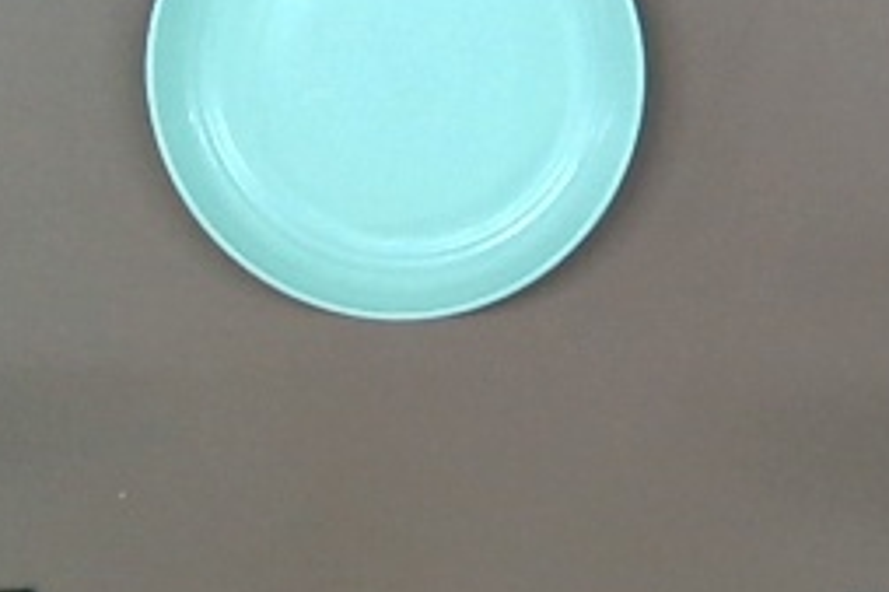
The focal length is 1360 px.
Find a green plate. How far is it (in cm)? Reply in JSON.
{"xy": [390, 40], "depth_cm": 55.9}
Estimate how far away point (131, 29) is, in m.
0.566
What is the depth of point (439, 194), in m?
0.566
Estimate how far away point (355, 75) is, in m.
0.561
